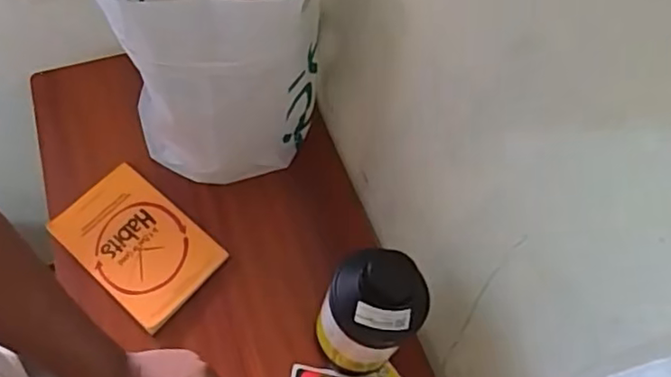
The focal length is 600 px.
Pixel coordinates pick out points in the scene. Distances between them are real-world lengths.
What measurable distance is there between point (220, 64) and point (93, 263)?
1.046ft

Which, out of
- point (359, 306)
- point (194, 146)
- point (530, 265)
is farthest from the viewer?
point (194, 146)

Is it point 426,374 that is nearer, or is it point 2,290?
point 2,290

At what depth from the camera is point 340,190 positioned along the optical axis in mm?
840

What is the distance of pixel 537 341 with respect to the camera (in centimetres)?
51.3

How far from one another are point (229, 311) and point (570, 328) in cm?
39.7

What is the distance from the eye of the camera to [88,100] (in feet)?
2.651

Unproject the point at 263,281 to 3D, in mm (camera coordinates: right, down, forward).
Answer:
(-96, 117, 774)

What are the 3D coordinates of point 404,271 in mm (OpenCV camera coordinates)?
(56, 71, 560)

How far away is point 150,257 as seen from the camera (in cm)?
74.3

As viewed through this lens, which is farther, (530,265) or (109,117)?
(109,117)

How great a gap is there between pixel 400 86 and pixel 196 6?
9.72 inches

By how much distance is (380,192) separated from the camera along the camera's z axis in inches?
30.36

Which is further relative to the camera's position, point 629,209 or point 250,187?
point 250,187

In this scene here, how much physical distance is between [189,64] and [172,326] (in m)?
0.319

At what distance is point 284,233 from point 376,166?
0.152 metres

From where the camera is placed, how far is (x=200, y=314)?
72.9 centimetres

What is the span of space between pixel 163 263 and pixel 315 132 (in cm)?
28.0

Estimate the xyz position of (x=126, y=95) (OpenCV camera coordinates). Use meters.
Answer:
(-0.294, -0.131, 0.805)

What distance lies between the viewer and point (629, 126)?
36.9 centimetres

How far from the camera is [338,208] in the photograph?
2.726 feet

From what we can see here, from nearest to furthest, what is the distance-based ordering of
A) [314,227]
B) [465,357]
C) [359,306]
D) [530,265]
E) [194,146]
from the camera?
[530,265] < [359,306] < [465,357] < [194,146] < [314,227]

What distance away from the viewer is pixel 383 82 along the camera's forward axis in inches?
27.78
